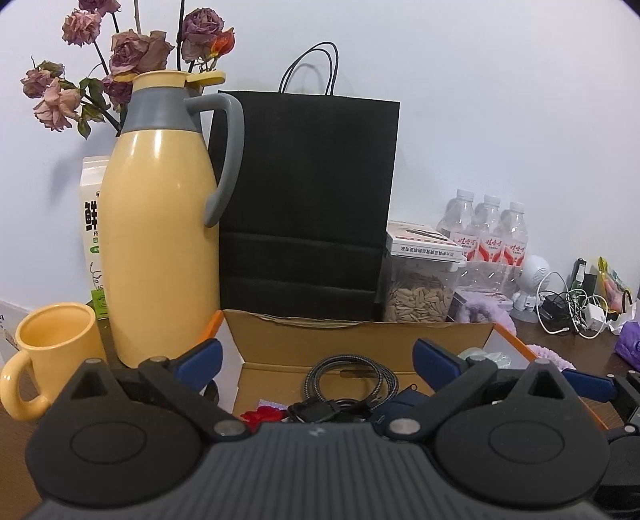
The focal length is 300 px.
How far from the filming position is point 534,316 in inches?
19.77

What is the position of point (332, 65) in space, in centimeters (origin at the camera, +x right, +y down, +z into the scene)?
(2.4, -34.0, 42.1)

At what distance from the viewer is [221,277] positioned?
411mm

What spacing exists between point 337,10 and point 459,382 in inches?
22.71

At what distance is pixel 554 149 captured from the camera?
1.512ft

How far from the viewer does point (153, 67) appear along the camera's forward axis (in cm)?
25.4

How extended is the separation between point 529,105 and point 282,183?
53.5cm

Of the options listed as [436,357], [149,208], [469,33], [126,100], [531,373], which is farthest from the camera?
[469,33]

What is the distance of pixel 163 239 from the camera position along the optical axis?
0.796 ft

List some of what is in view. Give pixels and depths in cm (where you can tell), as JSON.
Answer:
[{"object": "yellow mug", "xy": [52, 353]}, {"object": "open cardboard box", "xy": [359, 344], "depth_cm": 31.2}, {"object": "yellow thermos jug", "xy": [160, 247], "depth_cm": 24.4}, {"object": "coiled black cable", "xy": [332, 409]}, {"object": "black paper bag", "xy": [307, 200], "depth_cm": 38.6}, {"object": "grey braided cable", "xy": [352, 371]}]

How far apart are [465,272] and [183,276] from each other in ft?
1.468

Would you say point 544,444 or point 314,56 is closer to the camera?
point 544,444

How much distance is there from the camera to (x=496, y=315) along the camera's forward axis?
1.100 ft

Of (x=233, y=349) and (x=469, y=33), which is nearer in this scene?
(x=233, y=349)

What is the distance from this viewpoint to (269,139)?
0.367m

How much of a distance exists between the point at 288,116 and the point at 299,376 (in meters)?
0.322

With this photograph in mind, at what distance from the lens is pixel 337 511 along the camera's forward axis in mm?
36

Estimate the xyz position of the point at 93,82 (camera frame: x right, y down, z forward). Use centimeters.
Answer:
(-33.8, -27.9, 28.7)
